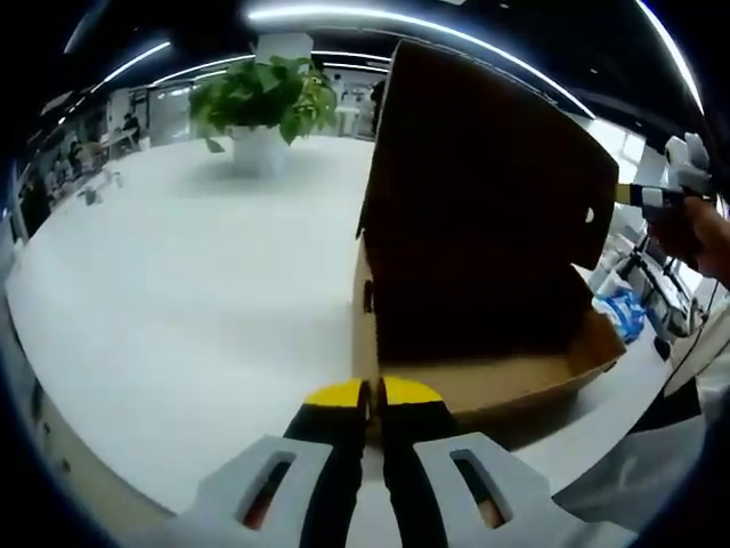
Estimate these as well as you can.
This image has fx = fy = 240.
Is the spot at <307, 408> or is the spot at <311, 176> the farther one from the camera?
spot at <311, 176>
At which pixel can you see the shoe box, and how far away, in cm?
<479, 285>, 23.4 centimeters
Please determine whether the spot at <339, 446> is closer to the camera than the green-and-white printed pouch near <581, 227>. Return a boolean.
green-and-white printed pouch not found
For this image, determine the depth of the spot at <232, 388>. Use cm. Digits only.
16.1
